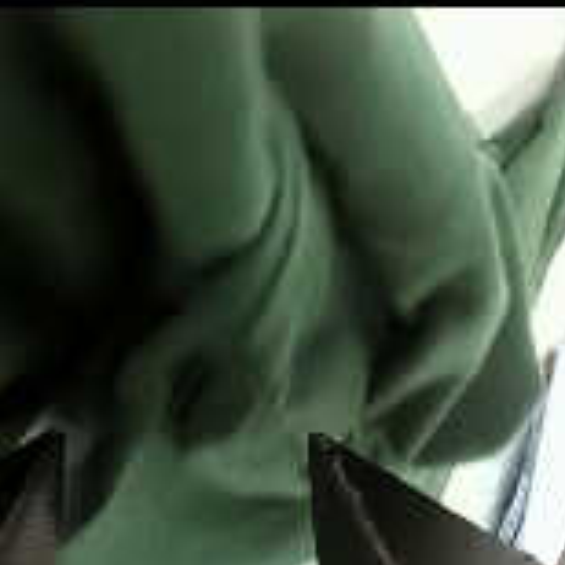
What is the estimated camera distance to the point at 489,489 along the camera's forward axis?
25.65 inches

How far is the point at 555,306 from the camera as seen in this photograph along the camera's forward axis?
2.080 feet

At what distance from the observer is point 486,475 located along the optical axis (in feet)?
2.068

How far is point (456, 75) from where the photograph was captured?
0.365m

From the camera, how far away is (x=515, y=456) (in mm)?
697

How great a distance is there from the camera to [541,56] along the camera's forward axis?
1.472 ft

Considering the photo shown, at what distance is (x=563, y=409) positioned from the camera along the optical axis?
2.419 ft

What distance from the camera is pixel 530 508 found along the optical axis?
0.734 metres
